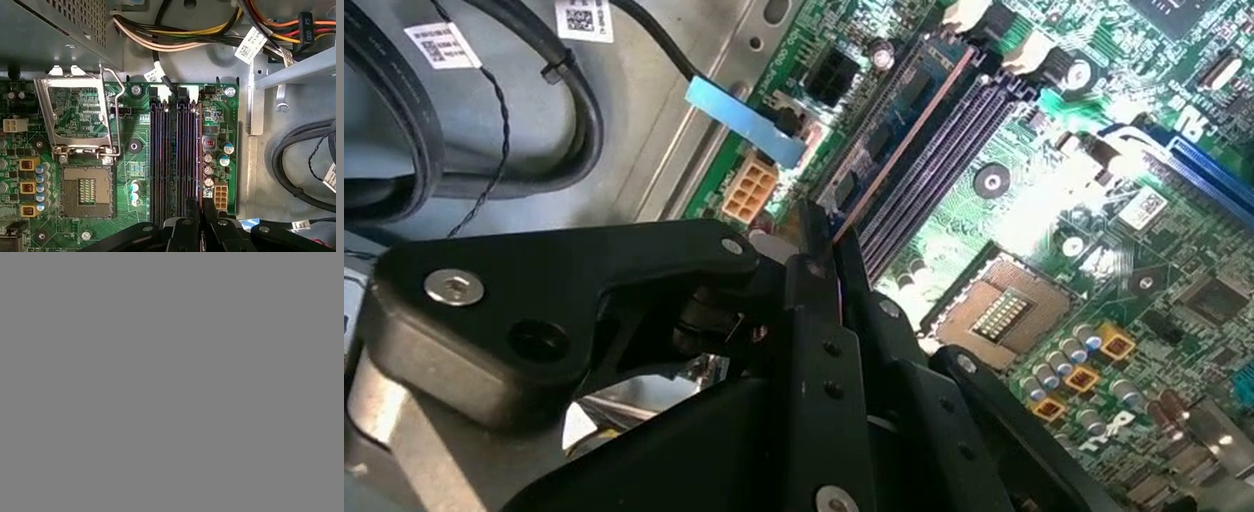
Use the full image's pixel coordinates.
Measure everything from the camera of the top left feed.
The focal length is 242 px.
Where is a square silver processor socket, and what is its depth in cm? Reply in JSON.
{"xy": [88, 191], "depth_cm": 19.0}
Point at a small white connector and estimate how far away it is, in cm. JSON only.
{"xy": [219, 194], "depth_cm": 18.1}
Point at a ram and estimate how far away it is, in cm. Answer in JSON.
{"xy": [199, 165], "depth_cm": 18.1}
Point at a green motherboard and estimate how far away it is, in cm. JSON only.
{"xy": [135, 165], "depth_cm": 18.9}
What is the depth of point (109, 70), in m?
0.159
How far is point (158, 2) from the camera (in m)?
0.189
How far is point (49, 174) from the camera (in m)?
0.188
